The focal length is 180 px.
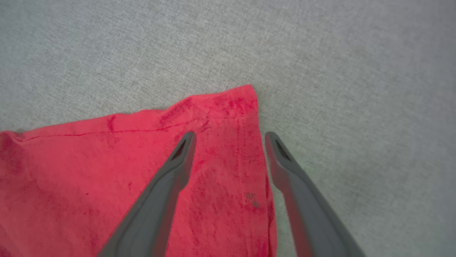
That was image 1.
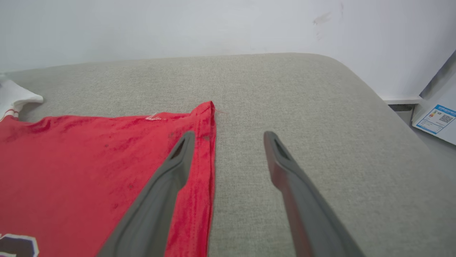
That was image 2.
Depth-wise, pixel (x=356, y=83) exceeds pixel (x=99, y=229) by 0.149 m.
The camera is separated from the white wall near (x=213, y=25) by 0.491 m.
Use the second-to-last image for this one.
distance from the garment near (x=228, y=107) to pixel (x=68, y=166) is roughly 0.128 m
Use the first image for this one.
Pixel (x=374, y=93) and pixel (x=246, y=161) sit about 0.112 m from each other.
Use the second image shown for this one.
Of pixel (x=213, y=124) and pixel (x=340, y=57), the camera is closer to pixel (x=213, y=124).
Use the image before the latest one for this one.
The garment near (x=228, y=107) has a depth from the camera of 0.124 m.
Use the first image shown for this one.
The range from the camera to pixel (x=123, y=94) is 0.131 m.
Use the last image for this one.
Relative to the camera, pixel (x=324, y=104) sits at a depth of 0.244 m.
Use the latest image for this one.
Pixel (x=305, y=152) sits 0.190 m from the camera.
